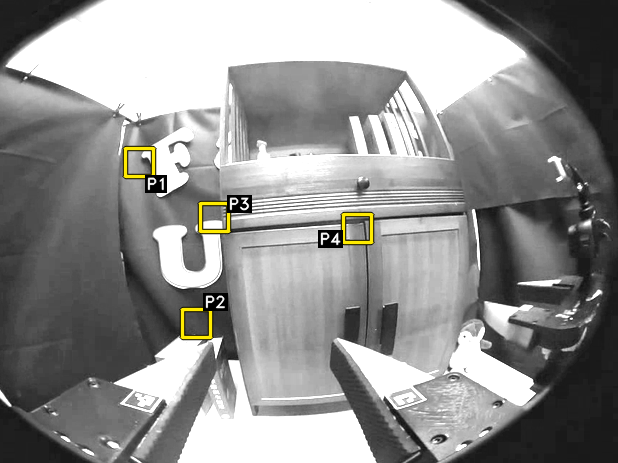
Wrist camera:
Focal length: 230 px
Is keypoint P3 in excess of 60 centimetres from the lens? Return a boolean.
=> True
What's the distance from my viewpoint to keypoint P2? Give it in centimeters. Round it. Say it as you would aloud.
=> Eighty centimetres
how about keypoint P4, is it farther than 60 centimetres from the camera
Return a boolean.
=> False
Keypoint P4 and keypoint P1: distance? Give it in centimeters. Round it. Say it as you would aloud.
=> Ninety-eight centimetres
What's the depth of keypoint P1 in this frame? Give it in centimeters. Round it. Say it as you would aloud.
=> Seventy-eight centimetres
